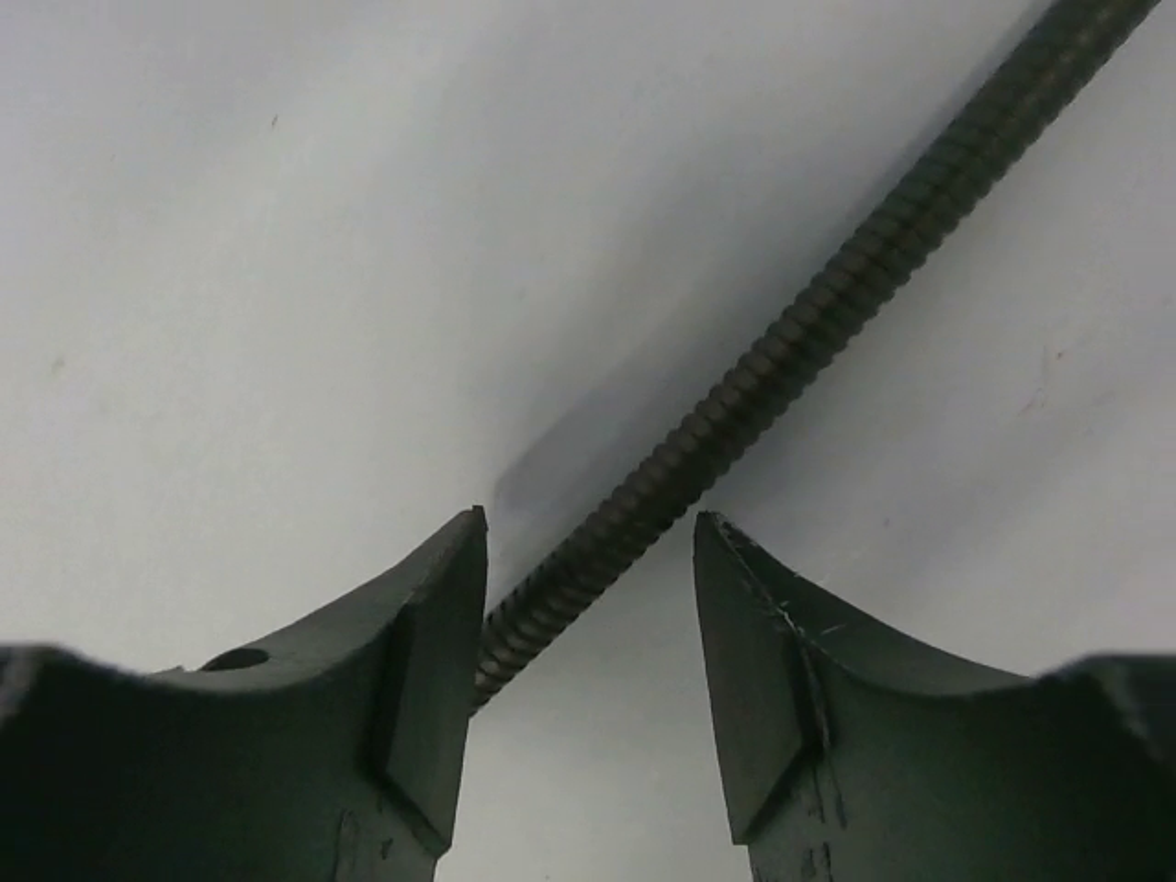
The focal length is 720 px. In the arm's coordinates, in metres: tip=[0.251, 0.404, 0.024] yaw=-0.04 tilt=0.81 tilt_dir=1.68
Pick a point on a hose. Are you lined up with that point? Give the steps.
Hose: at (792, 350)
Going straight down, the gripper lands at: (590, 527)
Error right in the image ≈ 0.040 m
Error up in the image ≈ 0.036 m
Image right, in the arm's axes = (cos(yaw), sin(yaw)) = (cos(-0.04), sin(-0.04)) = (0.999, -0.040)
Image up, in the arm's axes = (-sin(yaw), cos(yaw)) = (0.040, 0.999)
Move = error right * image right + error up * image up = 0.040 * (0.999, -0.040) + 0.036 * (0.040, 0.999) = (0.041, 0.034) m
Target = tip + move = (0.251, 0.404) + (0.041, 0.034) = (0.292, 0.438) m
Length of the move = sqrt(0.041^2 + 0.034^2) = 0.053 m
Lined up (within 0.02 m)? 0.053 >= 0.02, so no
